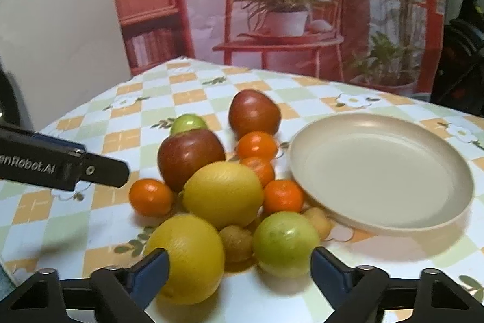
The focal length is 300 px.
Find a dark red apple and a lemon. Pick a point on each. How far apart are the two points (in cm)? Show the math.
Dark red apple: pixel (185, 152), depth ~ 26.4 cm
Lemon: pixel (192, 242), depth ~ 18.9 cm
Offset in the image plane ~ 6.7 cm
Depth offset = 26.4 - 18.9 = 7.5 cm
Distance = sqrt(offset in the image plane**2 + depth offset**2) = sqrt(6.7**2 + 7.5**2) = 10.1 cm
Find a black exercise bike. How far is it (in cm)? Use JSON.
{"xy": [474, 81], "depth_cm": 95.0}
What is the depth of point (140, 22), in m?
0.801
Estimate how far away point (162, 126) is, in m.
0.419
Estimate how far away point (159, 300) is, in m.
0.207
